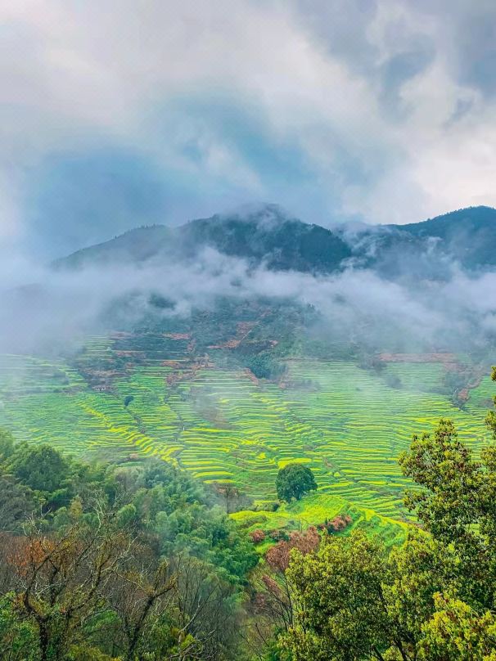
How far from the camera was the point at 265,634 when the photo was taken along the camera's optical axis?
76.2 ft

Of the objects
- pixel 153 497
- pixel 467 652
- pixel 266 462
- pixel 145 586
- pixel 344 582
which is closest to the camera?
pixel 467 652

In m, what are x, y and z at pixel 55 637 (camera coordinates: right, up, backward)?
(-6.84, -10.91, -12.90)

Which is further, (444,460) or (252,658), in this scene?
(252,658)

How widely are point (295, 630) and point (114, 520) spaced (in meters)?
19.1

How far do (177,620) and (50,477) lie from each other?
23.8 metres

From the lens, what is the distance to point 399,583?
36.4ft

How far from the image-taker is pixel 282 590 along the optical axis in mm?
28109

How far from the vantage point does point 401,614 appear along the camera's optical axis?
1088 centimetres

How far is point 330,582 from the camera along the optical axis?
1299 cm

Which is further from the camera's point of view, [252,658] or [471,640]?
[252,658]

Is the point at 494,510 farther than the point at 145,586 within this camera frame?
No

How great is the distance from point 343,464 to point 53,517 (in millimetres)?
56086

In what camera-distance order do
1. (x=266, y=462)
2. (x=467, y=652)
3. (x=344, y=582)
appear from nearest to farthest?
(x=467, y=652) < (x=344, y=582) < (x=266, y=462)

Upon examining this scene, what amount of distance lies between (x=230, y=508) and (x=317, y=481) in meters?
21.4

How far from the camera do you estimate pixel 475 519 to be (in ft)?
35.2

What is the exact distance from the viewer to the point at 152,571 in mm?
25031

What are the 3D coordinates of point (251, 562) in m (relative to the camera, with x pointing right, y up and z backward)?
(0.33, -20.60, -32.25)

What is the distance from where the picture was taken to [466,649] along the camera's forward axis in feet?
24.6

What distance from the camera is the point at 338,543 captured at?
15.2 meters

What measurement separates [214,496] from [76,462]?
18946 mm

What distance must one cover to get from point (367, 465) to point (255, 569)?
46.4m

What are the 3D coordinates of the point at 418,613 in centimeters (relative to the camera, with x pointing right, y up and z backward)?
(499, -828, -1063)
